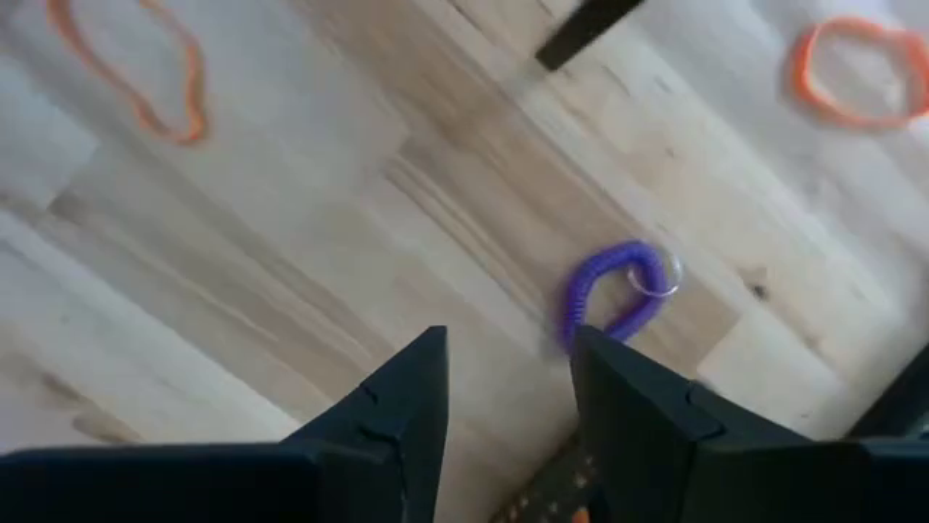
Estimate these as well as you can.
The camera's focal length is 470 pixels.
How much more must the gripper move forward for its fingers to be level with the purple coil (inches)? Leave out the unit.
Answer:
4.1
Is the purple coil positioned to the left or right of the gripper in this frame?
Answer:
right
